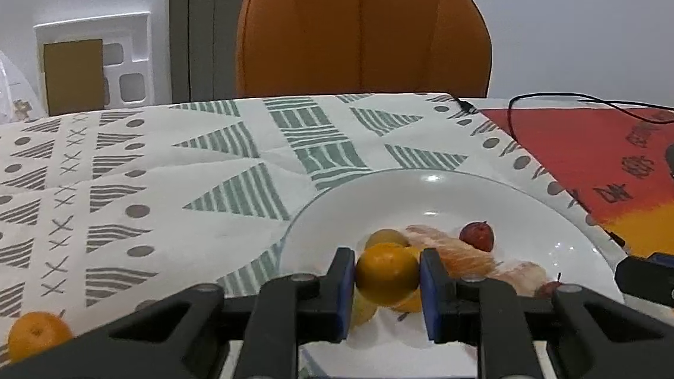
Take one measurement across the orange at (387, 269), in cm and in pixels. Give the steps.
Actual span: about 2.0 cm
Endpoints: (386, 306), (388, 242)
Span in pixels = sqrt((388 - 386)^2 + (306 - 242)^2) = 64 px
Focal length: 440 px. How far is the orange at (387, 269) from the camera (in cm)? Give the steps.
Distance = focal length * actual span / span in pixels = 440 * 2.0 / 64 = 13.8 cm
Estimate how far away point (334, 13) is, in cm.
70.4
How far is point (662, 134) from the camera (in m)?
0.593
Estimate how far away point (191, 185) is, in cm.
31.5
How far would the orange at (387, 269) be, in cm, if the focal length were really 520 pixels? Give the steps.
Distance = focal length * actual span / span in pixels = 520 * 2.0 / 64 = 16.2 cm
